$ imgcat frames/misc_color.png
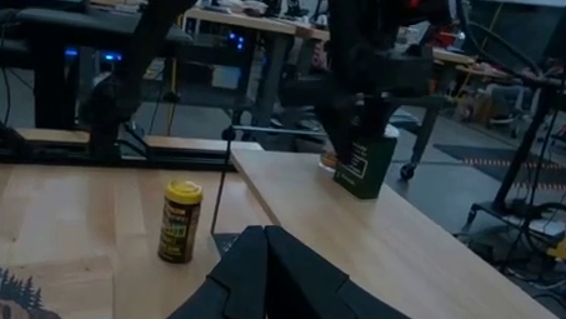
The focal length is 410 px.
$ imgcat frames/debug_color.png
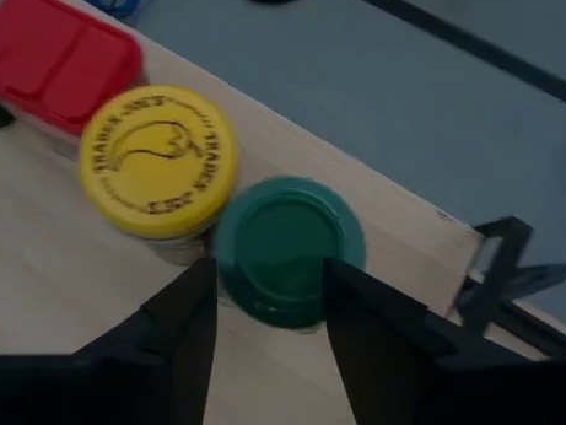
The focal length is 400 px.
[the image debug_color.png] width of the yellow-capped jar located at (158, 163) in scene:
47 mm
